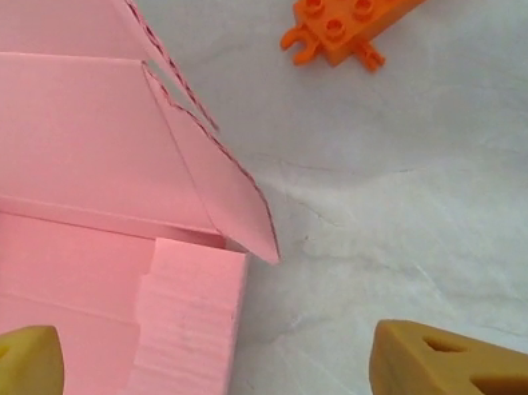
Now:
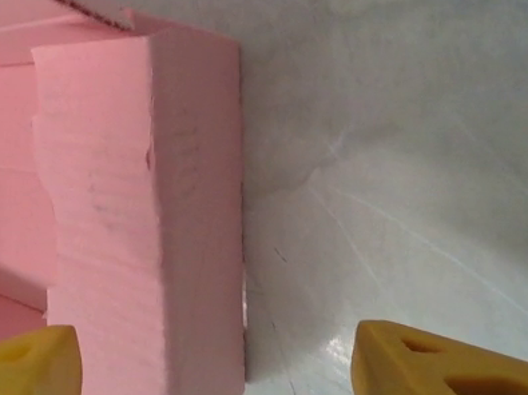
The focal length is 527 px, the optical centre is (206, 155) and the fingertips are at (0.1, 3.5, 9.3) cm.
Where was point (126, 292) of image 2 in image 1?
[192, 392]
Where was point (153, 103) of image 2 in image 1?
[241, 287]
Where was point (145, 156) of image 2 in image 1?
[230, 313]
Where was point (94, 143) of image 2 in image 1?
[193, 300]
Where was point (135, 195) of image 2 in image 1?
[217, 333]
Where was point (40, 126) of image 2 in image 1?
[149, 281]
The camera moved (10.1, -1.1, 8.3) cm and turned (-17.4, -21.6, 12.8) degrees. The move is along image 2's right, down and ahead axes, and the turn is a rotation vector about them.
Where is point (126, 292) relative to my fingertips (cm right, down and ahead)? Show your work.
Same point in image 1: (192, 392)
Lens distortion: small
Corrected for the turn = (192, 392) rotated by (17.4, 21.6, -12.8) degrees = (427, 203)
Disparity in x = 427 - 126 = 301 px
Pixels from centre = 427 - 206 = 221 px
Depth = (focal length * move right - pixels from centre * move ahead) / disparity = (527 * 10.1 - 221 * 8.3) / 301 = (5322.7 - 1834.3) / 301 = 3488.4 / 301 = 11.6 cm
Right of the camera = (x - centre x) * depth / focal length = (126 - 206) * 11.6 / 527 = -1.8 cm
Down from the camera = (y - centre y) * depth / focal length = (292 - 155) * 11.6 / 527 = 3.0 cm
Offset = (right, down, depth) - fingertips = (-1.8, 3.0, 11.6) - (0.1, 3.5, 9.3) = (-1.9, -0.5, 2.3) cm
If I closed now, would that point be between the fingertips? no
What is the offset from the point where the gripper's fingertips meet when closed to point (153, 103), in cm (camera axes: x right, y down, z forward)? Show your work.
Same point in image 1: (241, 287)
Lens distortion: small
Corrected for the turn = (241, 287) rotated by (17.4, 21.6, -12.8) degrees = (465, 93)
Disparity in x = 465 - 153 = 312 px
Pixels from centre = 465 - 206 = 259 px
Depth = (focal length * move right - pixels from centre * move ahead) / disparity = (527 * 10.1 - 259 * 8.3) / 312 = (5322.7 - 2149.7) / 312 = 3173 / 312 = 10.2 cm
Right of the camera = (x - centre x) * depth / focal length = (153 - 206) * 10.2 / 527 = -1.0 cm
Down from the camera = (y - centre y) * depth / focal length = (103 - 155) * 10.2 / 527 = -1.0 cm
Offset = (right, down, depth) - fingertips = (-1.0, -1.0, 10.2) - (0.1, 3.5, 9.3) = (-1.1, -4.5, 0.9) cm
If I closed now, would that point be between the fingertips? no
